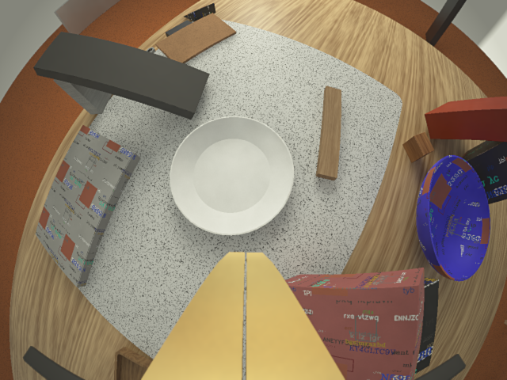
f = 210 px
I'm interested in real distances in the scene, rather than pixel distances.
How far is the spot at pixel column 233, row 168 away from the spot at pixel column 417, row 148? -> Approximately 255mm.
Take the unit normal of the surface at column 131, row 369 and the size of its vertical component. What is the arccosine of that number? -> Approximately 0 degrees.
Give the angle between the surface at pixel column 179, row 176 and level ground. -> Approximately 29 degrees.
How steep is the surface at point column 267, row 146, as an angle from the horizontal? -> Approximately 26 degrees.
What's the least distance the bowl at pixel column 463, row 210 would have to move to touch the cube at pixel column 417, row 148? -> Approximately 23mm.
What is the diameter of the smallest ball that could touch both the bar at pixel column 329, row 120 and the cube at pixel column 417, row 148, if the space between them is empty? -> Approximately 110mm.
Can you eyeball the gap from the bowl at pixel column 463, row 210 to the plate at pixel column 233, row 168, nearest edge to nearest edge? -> Approximately 154mm.
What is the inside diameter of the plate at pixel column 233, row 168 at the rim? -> Approximately 139mm.
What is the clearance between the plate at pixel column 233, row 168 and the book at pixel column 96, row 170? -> Approximately 58mm.
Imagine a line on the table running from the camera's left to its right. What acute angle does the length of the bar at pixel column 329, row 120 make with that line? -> Approximately 77 degrees.
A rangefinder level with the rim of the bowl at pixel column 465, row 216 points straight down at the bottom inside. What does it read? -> Approximately 60mm.
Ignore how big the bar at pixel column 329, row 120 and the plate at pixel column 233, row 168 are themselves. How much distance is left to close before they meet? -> Approximately 29mm.
